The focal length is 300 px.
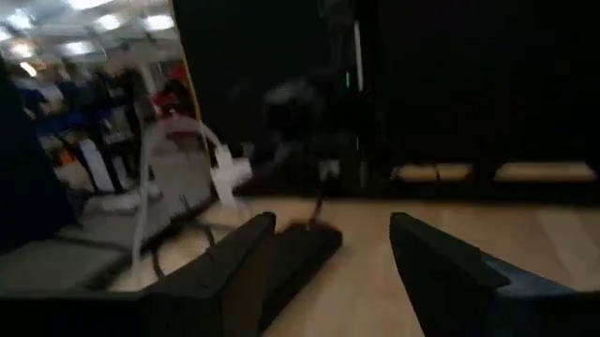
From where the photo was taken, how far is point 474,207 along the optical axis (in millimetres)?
497

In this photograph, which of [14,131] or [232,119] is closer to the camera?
[232,119]

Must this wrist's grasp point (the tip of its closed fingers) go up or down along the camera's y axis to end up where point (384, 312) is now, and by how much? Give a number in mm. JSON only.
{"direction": "down", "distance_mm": 137}

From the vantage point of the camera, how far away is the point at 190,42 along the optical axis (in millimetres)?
1271

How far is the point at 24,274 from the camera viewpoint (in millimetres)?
2093

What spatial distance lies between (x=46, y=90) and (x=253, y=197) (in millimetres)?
2945

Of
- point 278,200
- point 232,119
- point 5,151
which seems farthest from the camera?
point 5,151

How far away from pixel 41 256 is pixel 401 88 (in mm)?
2873

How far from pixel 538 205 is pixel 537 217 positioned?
0.129ft

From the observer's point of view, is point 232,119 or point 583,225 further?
point 232,119

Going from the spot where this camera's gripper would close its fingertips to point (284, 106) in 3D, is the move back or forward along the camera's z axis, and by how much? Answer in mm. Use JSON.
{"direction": "forward", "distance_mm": 220}

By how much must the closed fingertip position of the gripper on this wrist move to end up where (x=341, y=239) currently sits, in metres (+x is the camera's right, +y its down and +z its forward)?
(0.049, 0.083, 0.346)

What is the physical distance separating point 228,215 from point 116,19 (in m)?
3.825

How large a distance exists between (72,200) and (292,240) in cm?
335.1

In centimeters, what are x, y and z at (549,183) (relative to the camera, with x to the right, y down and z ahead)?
(40.5, 1.9, 49.2)

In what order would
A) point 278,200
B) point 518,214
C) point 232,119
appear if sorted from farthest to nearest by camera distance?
point 232,119 > point 278,200 > point 518,214

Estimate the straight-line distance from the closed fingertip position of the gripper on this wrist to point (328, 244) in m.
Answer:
0.331

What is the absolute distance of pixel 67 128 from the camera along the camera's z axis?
105.92 inches

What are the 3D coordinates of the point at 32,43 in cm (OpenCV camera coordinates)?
(-293.4, -139.0, 326.9)

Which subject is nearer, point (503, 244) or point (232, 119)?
point (503, 244)

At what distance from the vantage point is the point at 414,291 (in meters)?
0.087

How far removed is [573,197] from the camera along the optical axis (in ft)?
1.491

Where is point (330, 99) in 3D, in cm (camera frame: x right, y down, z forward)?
(3.4, -8.7, 36.7)

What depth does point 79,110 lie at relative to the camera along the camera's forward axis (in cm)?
259.0

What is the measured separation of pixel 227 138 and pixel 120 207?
217.0 centimetres

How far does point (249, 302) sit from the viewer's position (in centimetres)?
7.4

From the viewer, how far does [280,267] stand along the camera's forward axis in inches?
15.27
